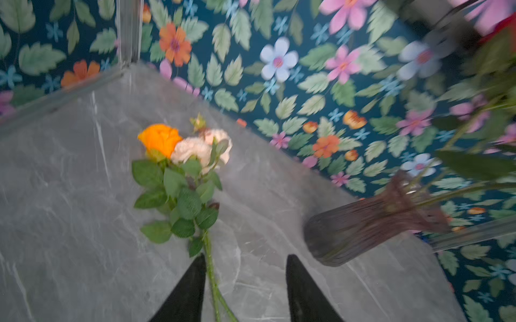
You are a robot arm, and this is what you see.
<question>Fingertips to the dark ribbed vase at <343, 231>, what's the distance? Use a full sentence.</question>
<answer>The dark ribbed vase at <343, 231> lies roughly 31.4 cm from the fingertips.</answer>
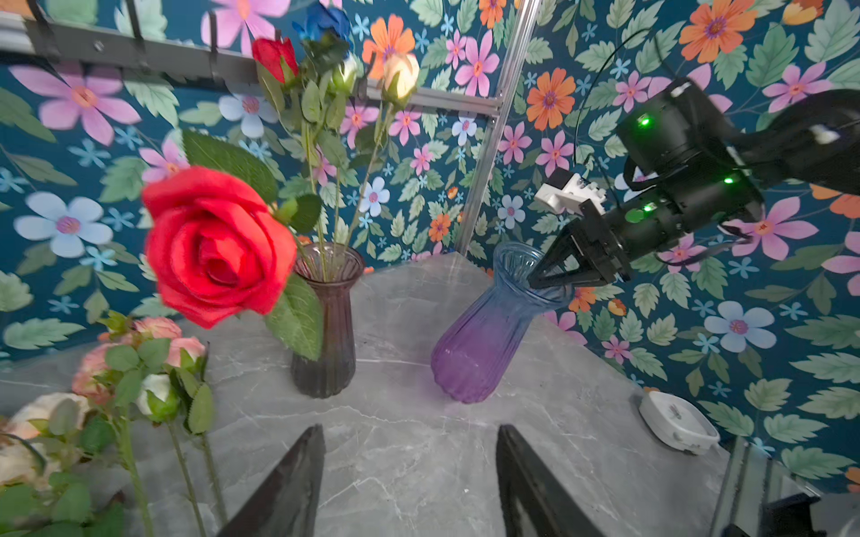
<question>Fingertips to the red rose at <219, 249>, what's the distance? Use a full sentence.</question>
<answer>The red rose at <219, 249> lies roughly 10.4 cm from the fingertips.</answer>
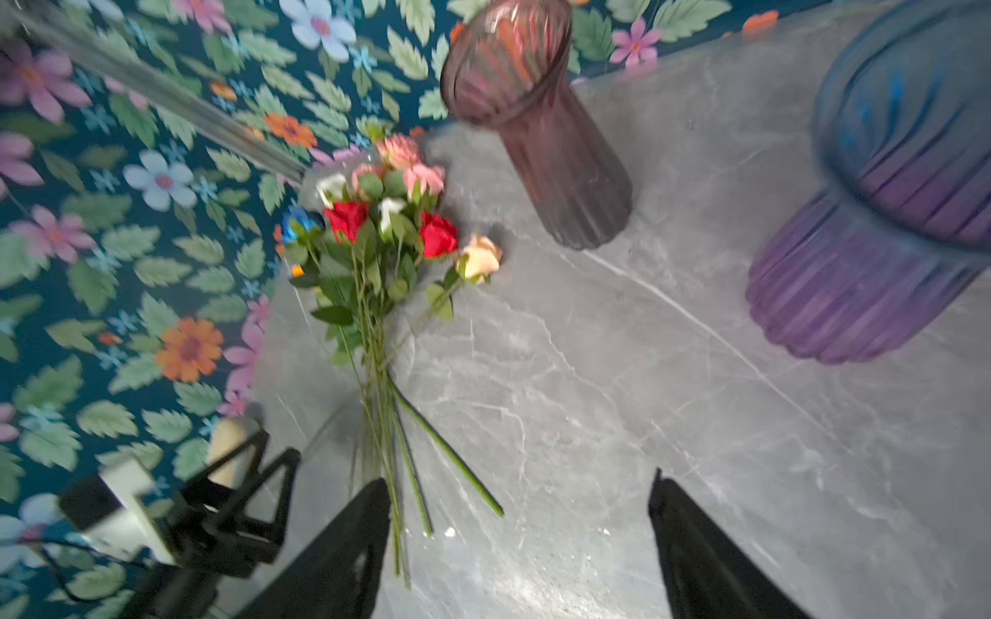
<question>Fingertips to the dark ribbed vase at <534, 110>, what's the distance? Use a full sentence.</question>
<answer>The dark ribbed vase at <534, 110> lies roughly 22.4 cm from the fingertips.</answer>
